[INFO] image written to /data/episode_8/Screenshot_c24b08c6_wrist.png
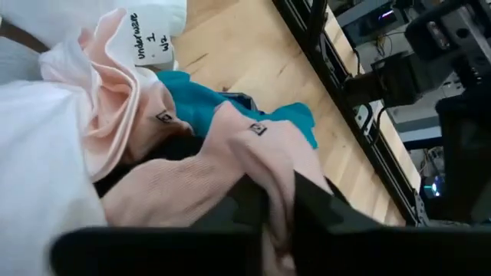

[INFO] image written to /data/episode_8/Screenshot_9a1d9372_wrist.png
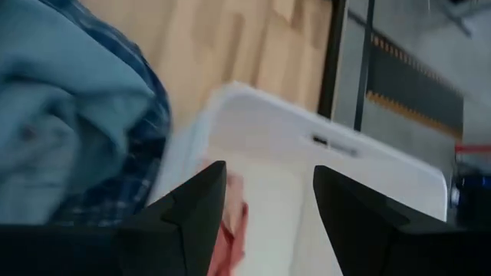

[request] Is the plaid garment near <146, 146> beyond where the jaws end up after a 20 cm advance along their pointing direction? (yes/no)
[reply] no
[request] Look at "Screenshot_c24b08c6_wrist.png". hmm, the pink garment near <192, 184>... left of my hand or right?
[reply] left
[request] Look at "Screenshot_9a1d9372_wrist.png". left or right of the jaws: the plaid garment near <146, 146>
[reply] left
